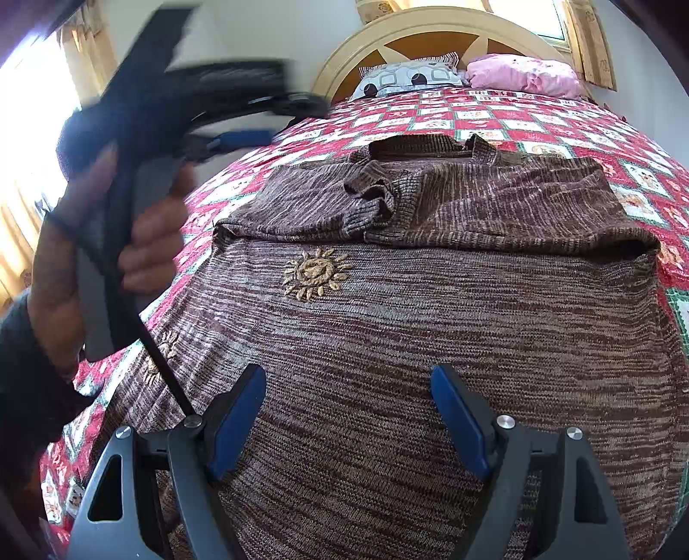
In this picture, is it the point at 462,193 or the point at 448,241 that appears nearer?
the point at 448,241

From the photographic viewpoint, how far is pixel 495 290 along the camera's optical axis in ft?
0.416

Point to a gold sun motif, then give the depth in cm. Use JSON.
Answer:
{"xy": [316, 273], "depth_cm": 19.0}

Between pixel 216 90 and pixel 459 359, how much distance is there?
0.172 meters

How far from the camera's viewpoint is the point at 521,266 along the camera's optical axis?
130mm

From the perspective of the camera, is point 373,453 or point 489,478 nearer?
point 489,478

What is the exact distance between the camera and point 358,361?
0.128 meters

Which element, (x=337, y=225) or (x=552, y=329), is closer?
(x=552, y=329)

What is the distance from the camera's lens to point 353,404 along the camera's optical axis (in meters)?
0.112

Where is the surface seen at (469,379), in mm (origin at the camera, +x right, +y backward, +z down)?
(52, -101, 36)

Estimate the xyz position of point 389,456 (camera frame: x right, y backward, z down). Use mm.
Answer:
(17, -90, 64)

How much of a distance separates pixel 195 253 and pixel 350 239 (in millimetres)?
235

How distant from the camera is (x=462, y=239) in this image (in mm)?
161

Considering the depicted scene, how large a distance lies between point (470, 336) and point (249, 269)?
187 millimetres

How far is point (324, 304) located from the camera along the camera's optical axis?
16.5cm

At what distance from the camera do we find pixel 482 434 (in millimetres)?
62

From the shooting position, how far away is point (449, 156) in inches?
10.33

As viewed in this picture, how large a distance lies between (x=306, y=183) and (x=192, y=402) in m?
0.265

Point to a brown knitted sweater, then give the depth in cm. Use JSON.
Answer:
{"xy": [430, 310], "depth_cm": 13.5}
